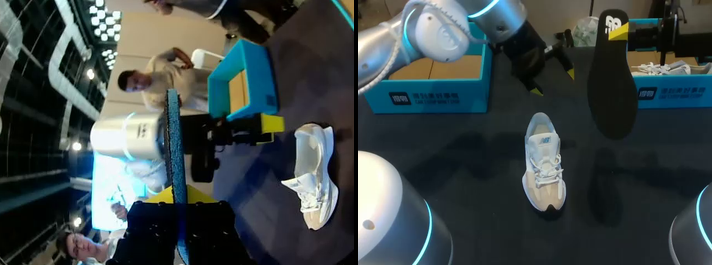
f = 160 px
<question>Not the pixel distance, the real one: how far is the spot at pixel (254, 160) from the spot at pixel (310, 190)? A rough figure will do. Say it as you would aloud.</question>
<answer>Sixteen inches.</answer>
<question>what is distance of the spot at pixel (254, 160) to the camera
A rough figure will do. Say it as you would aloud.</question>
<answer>Twenty-six inches.</answer>
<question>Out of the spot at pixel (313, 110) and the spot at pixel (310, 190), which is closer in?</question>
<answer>The spot at pixel (310, 190).</answer>
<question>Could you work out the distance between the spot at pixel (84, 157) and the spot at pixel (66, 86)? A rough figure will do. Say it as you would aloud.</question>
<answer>One hundred thirteen inches.</answer>
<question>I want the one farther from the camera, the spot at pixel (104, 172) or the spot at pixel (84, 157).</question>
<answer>The spot at pixel (84, 157).</answer>
